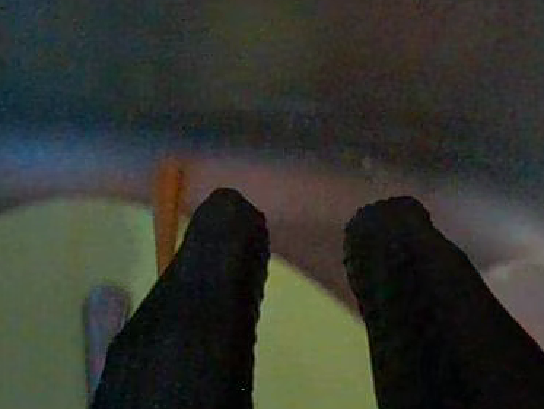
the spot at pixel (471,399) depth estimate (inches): 2.4
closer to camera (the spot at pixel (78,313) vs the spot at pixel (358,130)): spot at pixel (78,313)
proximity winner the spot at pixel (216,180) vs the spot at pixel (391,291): spot at pixel (391,291)
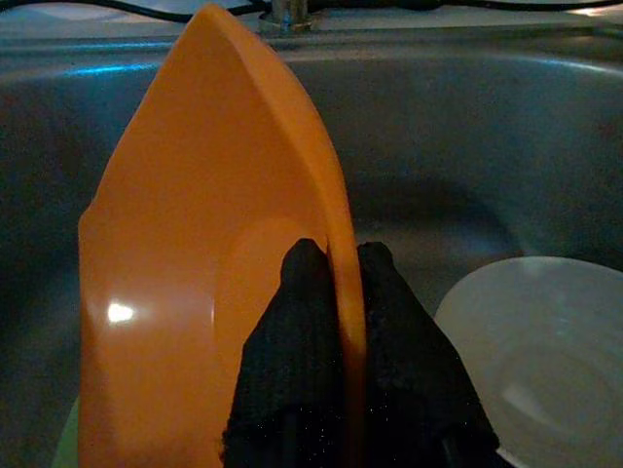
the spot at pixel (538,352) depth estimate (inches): 9.7
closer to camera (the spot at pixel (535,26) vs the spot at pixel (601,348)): spot at pixel (601,348)
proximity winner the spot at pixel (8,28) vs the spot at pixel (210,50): spot at pixel (210,50)
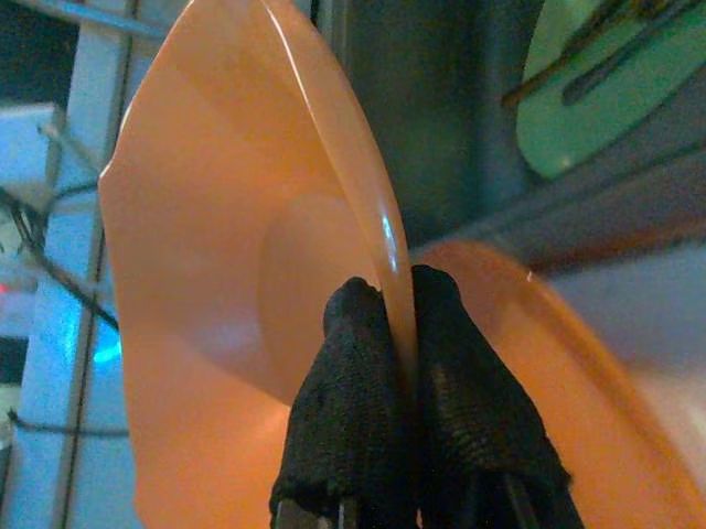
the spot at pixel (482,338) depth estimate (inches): 2.8
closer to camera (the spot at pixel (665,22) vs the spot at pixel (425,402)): spot at pixel (425,402)
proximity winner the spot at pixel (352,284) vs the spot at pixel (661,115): spot at pixel (352,284)
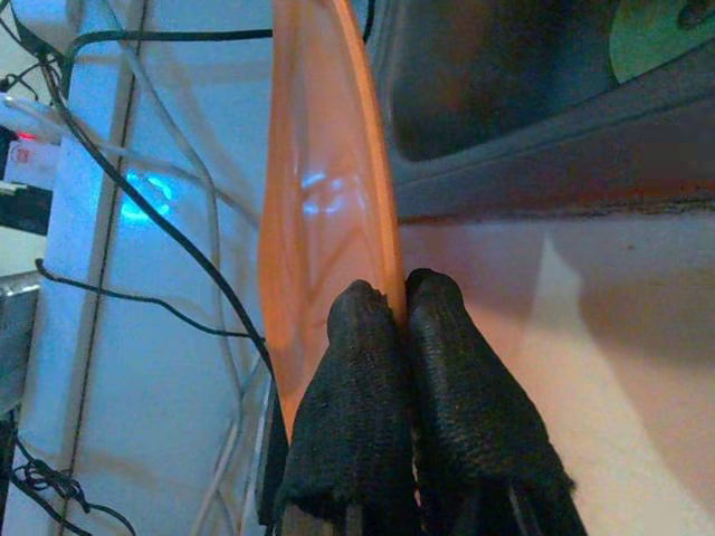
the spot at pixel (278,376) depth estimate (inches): 10.6
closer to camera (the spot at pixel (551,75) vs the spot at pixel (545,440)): spot at pixel (545,440)
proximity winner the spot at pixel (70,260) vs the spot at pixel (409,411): spot at pixel (409,411)
